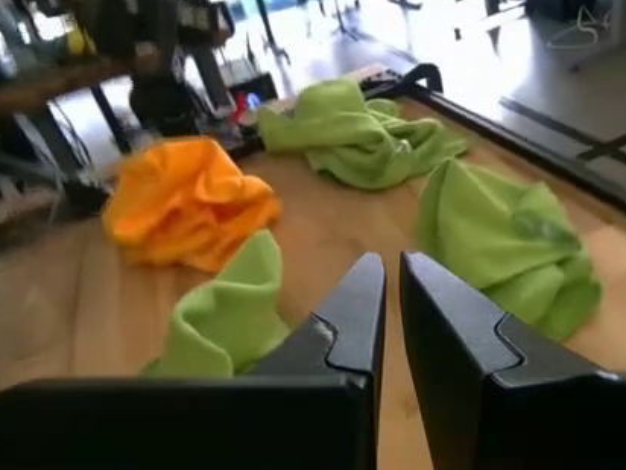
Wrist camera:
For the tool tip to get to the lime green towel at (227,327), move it 10.3 centimeters to the left, 16.1 centimeters down and 20.4 centimeters forward.
